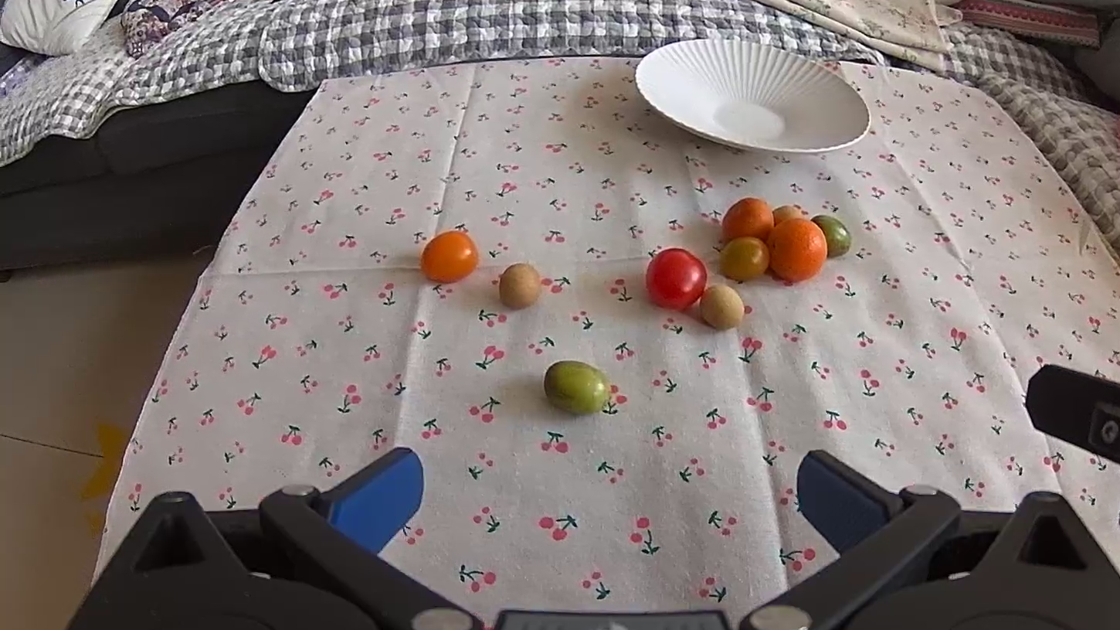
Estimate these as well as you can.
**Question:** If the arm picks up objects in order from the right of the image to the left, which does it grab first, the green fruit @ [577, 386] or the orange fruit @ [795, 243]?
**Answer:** the orange fruit

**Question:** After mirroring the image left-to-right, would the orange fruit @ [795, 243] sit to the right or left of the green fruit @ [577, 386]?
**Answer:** left

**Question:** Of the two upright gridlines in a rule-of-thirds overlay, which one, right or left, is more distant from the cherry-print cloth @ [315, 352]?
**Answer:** right

